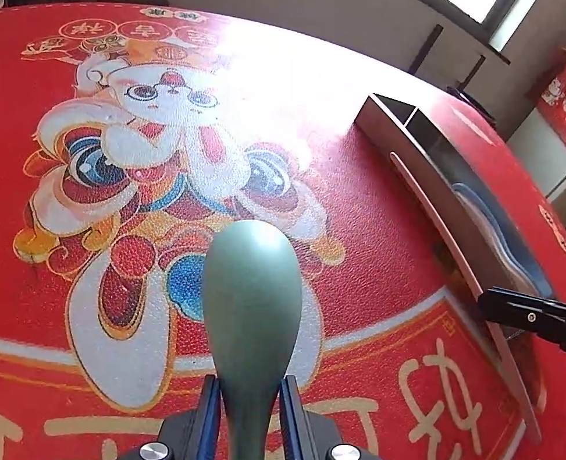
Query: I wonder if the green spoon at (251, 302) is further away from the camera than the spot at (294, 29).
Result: nope
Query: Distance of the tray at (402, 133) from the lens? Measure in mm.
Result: approx. 320 millimeters
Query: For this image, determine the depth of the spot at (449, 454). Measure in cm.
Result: approx. 16.3 centimeters
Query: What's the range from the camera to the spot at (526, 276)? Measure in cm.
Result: approx. 26.2 centimeters
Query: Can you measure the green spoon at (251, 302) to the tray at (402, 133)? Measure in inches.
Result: approx. 10.3 inches
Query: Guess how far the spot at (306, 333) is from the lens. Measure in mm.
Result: approx. 181 millimeters
